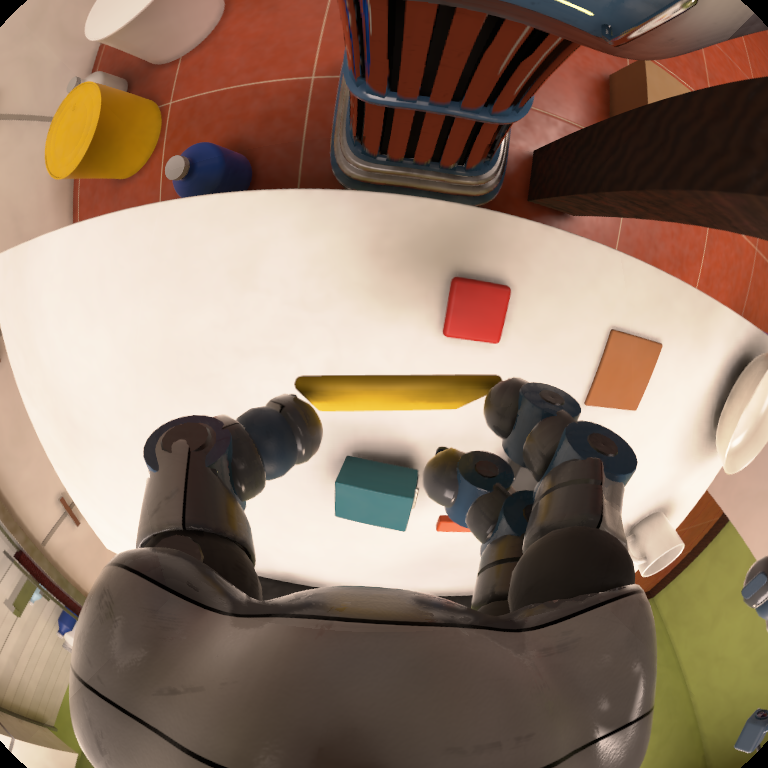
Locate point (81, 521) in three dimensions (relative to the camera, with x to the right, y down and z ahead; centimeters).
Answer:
(-156.6, 71.2, 98.4)

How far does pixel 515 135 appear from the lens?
707 mm

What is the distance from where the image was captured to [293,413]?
3.78 inches

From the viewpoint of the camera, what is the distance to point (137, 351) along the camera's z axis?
0.257m

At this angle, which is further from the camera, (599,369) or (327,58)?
(327,58)

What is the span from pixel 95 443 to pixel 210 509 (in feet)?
1.584

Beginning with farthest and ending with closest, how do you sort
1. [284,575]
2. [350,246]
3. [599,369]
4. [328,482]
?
[284,575]
[328,482]
[599,369]
[350,246]

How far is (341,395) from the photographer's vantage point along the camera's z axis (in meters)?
0.115

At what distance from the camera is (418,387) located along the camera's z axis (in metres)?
0.109

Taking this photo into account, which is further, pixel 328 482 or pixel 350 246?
pixel 328 482

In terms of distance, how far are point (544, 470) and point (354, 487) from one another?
8.40 inches

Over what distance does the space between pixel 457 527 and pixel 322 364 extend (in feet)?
0.622

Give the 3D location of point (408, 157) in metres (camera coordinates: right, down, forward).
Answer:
(0.057, -0.523, 0.599)

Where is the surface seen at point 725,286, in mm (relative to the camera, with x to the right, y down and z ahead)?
(1650, -471, 823)

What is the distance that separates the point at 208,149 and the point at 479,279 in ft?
2.738

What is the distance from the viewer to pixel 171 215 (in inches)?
7.79

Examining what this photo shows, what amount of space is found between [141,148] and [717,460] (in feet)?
5.721

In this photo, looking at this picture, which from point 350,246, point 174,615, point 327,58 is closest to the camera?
point 174,615

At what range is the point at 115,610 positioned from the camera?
0.023m

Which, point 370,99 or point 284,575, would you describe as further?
point 284,575

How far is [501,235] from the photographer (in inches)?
8.10

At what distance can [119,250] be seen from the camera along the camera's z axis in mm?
208

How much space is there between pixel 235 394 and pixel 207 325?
7.0 centimetres
